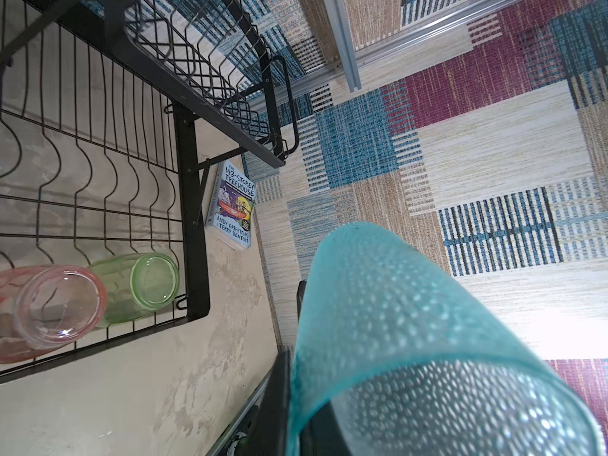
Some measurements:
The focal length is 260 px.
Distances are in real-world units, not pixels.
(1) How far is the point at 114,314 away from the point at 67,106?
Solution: approximately 27.2 centimeters
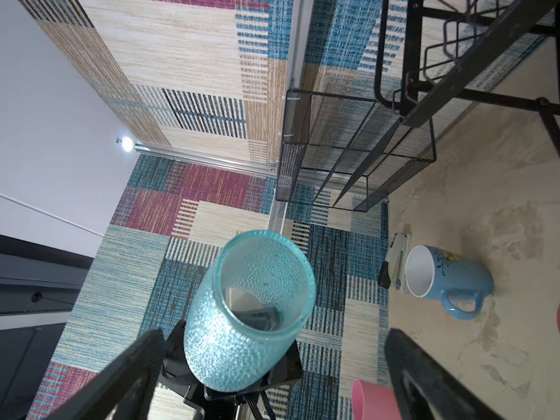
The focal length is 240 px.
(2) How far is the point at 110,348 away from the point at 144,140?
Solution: approximately 64.0 centimeters
